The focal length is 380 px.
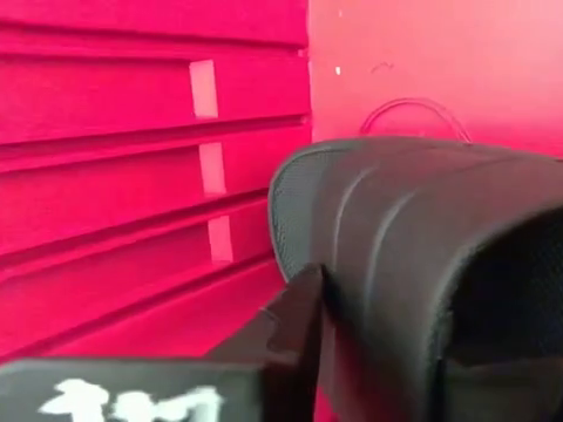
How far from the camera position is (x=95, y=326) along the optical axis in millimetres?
122

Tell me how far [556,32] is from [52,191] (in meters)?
0.155

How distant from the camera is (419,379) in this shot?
65 millimetres

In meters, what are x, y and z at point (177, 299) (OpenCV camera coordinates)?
(-0.036, 0.031, 0.137)

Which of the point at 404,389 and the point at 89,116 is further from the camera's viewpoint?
the point at 89,116

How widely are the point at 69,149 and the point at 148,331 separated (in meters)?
0.063

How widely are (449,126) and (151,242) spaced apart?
11.2 centimetres

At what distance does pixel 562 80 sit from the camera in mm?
109

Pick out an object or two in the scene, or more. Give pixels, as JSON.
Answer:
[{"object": "ribbed strap", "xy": [422, 235]}]

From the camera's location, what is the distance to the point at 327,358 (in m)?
0.102

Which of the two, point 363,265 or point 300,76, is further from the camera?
point 300,76

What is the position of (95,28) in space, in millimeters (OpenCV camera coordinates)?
(-53, -52, 112)

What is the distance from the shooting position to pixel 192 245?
140 mm

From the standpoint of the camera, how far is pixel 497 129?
0.402ft

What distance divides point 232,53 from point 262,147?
36 millimetres

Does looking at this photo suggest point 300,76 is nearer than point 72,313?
No

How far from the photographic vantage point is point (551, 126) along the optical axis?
0.112 meters

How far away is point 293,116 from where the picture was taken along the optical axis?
0.534 feet
